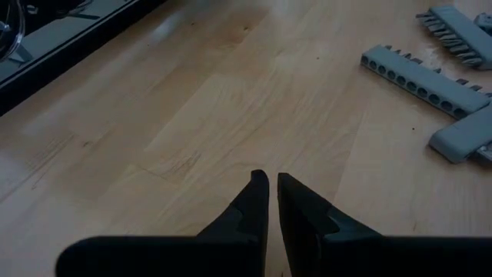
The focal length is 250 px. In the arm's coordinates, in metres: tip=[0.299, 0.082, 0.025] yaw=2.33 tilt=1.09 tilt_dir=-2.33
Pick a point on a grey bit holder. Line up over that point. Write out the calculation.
Grey bit holder: at (455, 98)
Spot straight below the gripper: (273, 216)
Gap right in the image: about 0.119 m
Gap up in the image: about 0.063 m
Image right, in the arm's axes = (cos(yaw), sin(yaw)) = (cos(2.33), sin(2.33)) = (-0.688, 0.725)
Image up, in the arm's axes = (-sin(yaw), cos(yaw)) = (-0.725, -0.688)
Move = gap right * image right + gap up * image up = 0.119 * (-0.688, 0.725) + 0.063 * (-0.725, -0.688) = (-0.128, 0.043) m
New position = tip + move = (0.299, 0.082) + (-0.128, 0.043) = (0.171, 0.125) m
Length of the move = sqrt((-0.128)^2 + 0.043^2) = 0.135 m
Lined up before the move (within 0.02 m)? 0.135 >= 0.02, so no
